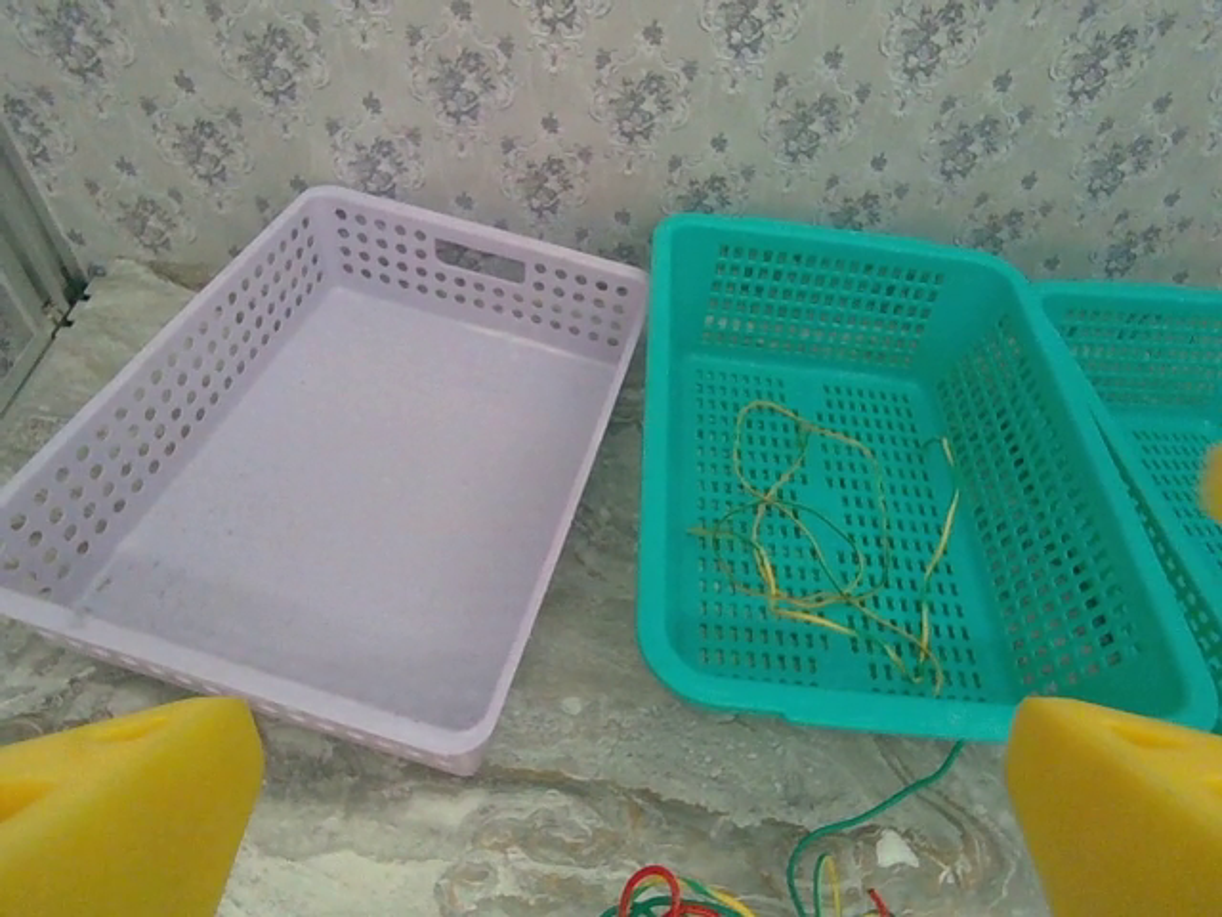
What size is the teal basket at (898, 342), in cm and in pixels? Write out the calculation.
Actual span ≈ 26.2 cm
Opposite edges: (645, 468), (1124, 490)
Span in the image = sqrt((1124 - 645)^2 + (490 - 468)^2) = 480 px
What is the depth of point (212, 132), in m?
0.497
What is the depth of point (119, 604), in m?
0.398
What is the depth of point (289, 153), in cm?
51.0
